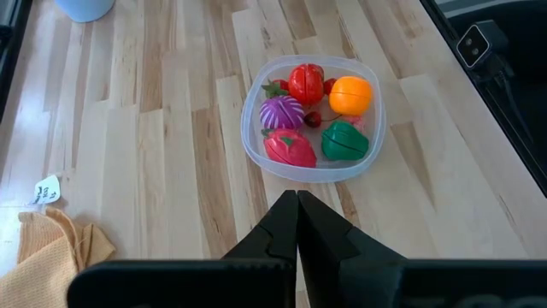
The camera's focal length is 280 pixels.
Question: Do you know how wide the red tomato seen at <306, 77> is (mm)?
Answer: 43 mm

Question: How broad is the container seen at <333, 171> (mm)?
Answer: 199 mm

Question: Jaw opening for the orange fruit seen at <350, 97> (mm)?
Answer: 52 mm

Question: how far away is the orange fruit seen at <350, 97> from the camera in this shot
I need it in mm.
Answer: 337 mm

